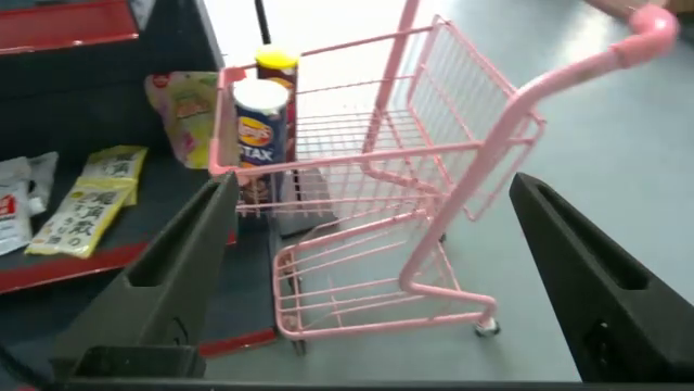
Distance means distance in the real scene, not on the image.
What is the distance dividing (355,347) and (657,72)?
2.402 meters

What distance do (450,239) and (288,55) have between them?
3.248ft

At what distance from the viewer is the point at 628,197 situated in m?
1.466

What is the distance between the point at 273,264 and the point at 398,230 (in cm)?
47.8

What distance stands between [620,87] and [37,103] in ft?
8.375

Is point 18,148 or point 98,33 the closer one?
point 98,33

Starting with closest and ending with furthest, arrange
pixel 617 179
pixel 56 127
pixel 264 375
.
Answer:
pixel 56 127 < pixel 264 375 < pixel 617 179

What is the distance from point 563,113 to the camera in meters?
1.810

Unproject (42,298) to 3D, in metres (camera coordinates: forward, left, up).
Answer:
(1.005, 0.853, -0.288)

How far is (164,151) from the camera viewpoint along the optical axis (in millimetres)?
831

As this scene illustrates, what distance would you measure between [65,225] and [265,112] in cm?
51.0

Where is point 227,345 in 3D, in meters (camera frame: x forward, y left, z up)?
(0.964, 0.316, -0.406)

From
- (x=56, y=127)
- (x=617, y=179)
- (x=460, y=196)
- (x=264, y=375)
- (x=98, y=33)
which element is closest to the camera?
(x=98, y=33)

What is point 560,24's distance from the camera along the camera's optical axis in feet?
8.403

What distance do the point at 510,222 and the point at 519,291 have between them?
0.946 feet

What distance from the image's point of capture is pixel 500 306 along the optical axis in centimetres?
115.2

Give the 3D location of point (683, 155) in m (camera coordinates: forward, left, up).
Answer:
(1.616, -1.564, 0.188)

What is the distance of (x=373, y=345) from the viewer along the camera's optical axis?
105.7cm

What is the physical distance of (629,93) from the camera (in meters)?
1.925

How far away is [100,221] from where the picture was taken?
0.676 m

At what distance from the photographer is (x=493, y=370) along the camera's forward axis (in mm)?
1029

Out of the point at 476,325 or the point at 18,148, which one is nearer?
the point at 18,148

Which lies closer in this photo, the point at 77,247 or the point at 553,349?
the point at 77,247
